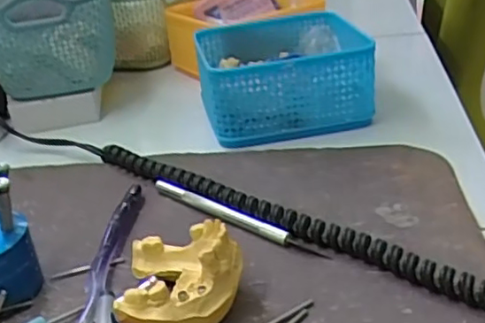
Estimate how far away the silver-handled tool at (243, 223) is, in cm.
38.3
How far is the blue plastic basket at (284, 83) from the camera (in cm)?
53.0
